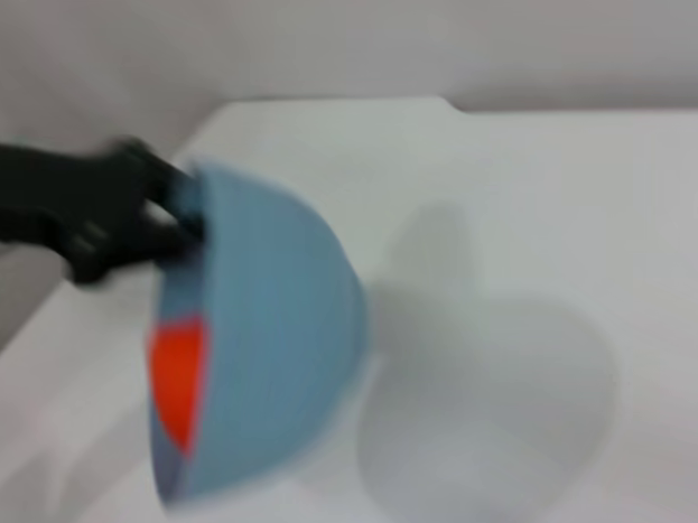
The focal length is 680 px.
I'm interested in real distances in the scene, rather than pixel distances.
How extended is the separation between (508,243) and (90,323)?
0.457 m

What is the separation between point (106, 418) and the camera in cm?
57.2

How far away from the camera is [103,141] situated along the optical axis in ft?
3.306

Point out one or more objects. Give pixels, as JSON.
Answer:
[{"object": "blue bowl", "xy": [279, 349]}, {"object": "red wedge", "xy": [176, 379]}, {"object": "white table", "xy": [526, 194]}]

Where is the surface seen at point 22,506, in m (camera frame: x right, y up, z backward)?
(-0.263, -0.198, -0.555)

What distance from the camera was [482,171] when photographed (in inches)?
20.29

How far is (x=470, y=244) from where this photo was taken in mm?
465

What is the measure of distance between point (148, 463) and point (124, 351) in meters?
0.153

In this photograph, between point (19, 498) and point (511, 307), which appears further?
point (19, 498)

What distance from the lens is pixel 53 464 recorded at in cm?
57.1

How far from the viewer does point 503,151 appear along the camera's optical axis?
520 mm

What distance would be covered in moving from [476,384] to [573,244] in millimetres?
108

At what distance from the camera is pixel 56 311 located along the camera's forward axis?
2.519 feet

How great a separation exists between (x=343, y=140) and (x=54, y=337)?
370 mm

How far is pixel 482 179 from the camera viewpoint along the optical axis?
1.669 feet

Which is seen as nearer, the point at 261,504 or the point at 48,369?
the point at 261,504

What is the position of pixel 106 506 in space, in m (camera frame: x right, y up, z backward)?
(-0.175, -0.178, -0.497)
